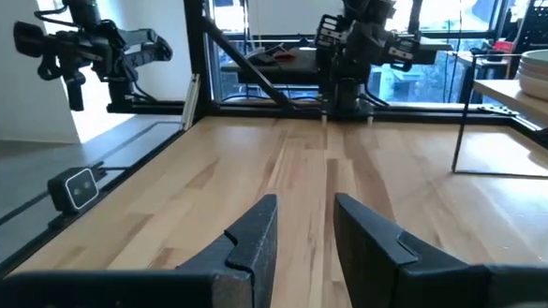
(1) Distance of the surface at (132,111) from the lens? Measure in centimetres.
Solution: 82.9 centimetres
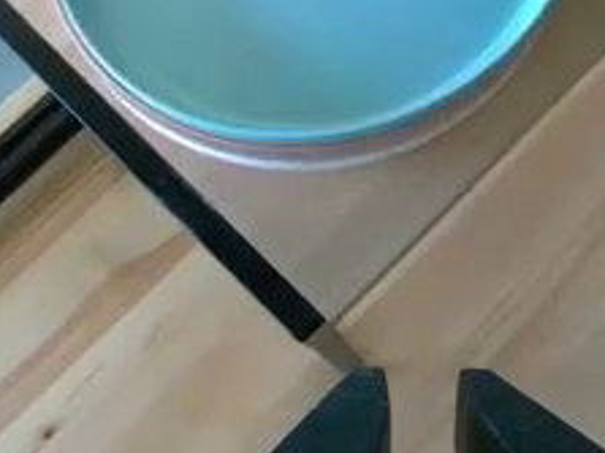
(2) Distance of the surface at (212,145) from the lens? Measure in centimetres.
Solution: 29.8 centimetres
